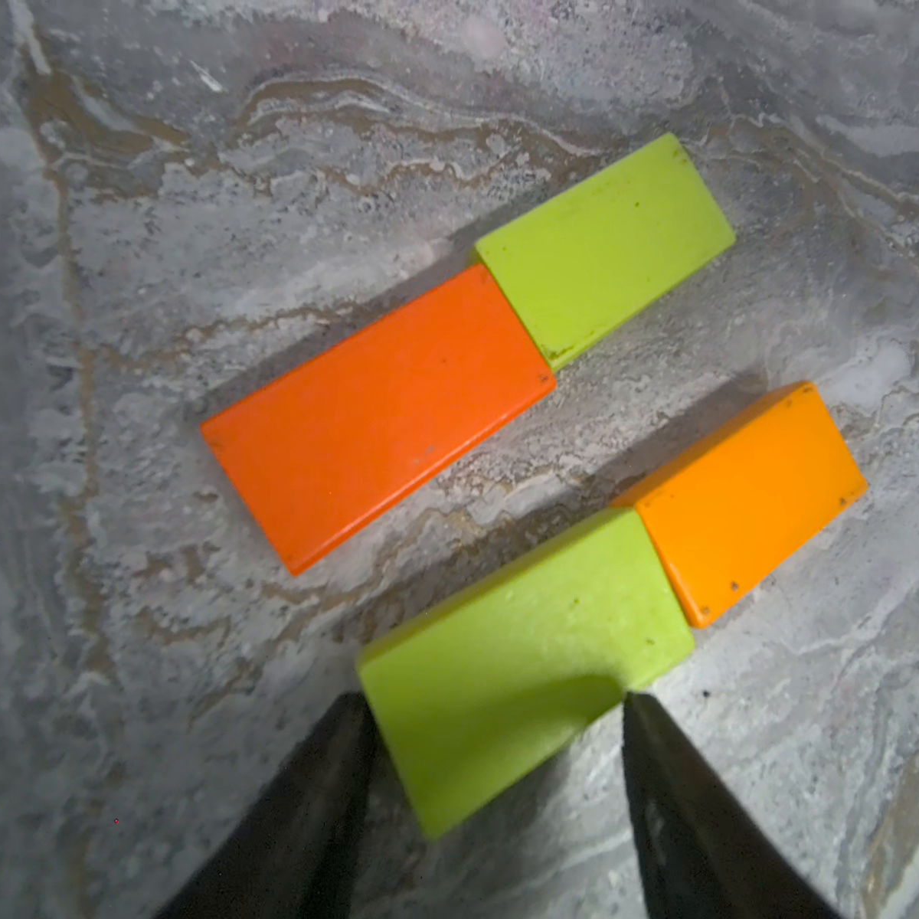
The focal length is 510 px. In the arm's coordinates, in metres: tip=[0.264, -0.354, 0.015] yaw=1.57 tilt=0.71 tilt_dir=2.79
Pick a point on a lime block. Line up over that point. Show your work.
Lime block: pixel (522, 636)
Going straight down, the gripper lands at: (500, 724)
Gap right in the image ≈ 0.001 m
Gap up in the image ≈ 0.017 m
Image right, in the arm's axes = (cos(yaw), sin(yaw)) = (cos(1.57), sin(1.57)) = (0.001, 1.000)
Image up, in the arm's axes = (-sin(yaw), cos(yaw)) = (-1.000, 0.001)
Move = gap right * image right + gap up * image up = 0.001 * (0.001, 1.000) + 0.017 * (-1.000, 0.001) = (-0.017, 0.001) m
Goal = tip + move = (0.264, -0.354) + (-0.017, 0.001) = (0.247, -0.353) m
Distance to move = sqrt((-0.017)^2 + 0.001^2) = 0.017 m
Lined up already (within 0.02 m)? 0.017 < 0.02, so yes
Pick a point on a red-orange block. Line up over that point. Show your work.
Red-orange block: pixel (381, 414)
Going straight down, the gripper lands at: (500, 724)
Gap right in the image ≈ -0.024 m
Gap up in the image ≈ 0.053 m
Image right, in the arm's axes = (cos(yaw), sin(yaw)) = (cos(1.57), sin(1.57)) = (0.001, 1.000)
Image up, in the arm's axes = (-sin(yaw), cos(yaw)) = (-1.000, 0.001)
Move = gap right * image right + gap up * image up = -0.024 * (0.001, 1.000) + 0.053 * (-1.000, 0.001) = (-0.053, -0.024) m
Goal = tip + move = (0.264, -0.354) + (-0.053, -0.024) = (0.211, -0.378) m
Distance to move = sqrt((-0.053)^2 + (-0.024)^2) = 0.058 m
Lined up already (within 0.02 m)? 0.058 >= 0.02, so no
